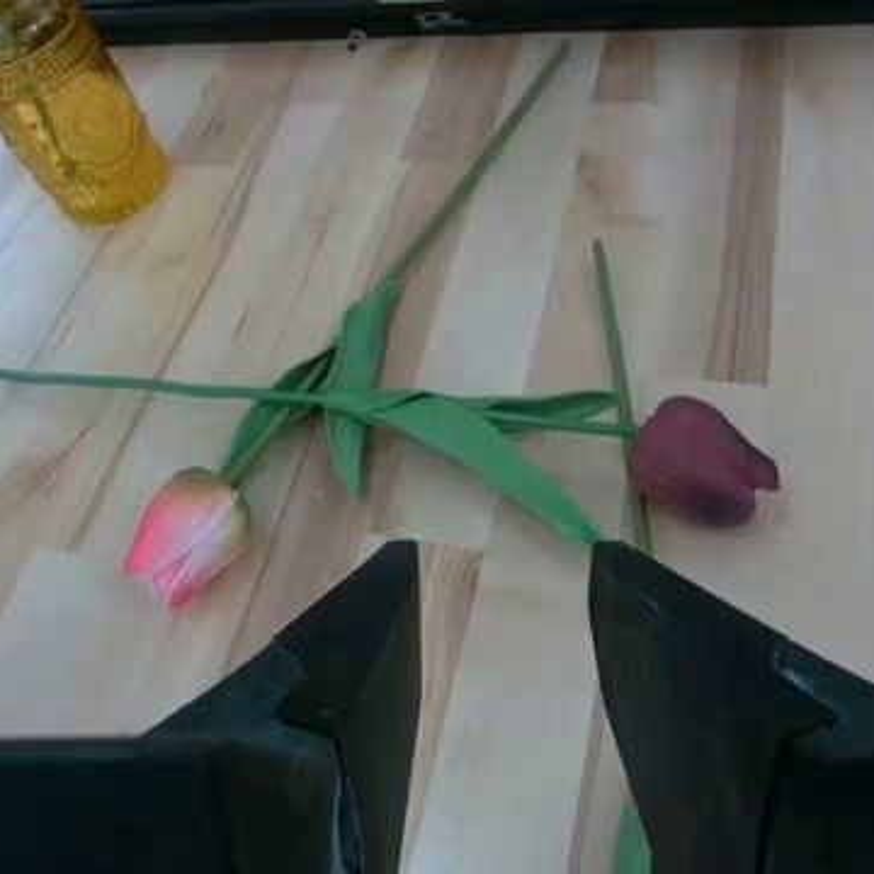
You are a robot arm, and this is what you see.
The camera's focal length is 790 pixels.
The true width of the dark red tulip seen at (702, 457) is 4.4 cm.
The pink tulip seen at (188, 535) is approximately 3.3 cm in width.
